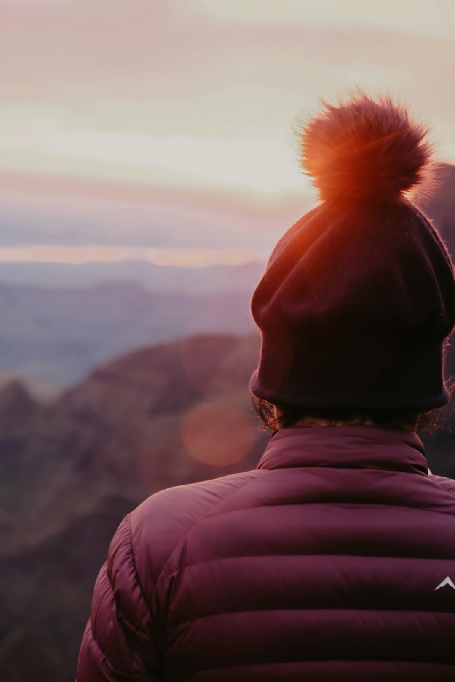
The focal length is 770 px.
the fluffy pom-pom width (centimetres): 12.6
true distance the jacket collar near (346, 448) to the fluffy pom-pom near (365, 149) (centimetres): 26.6
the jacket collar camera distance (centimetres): 64.2
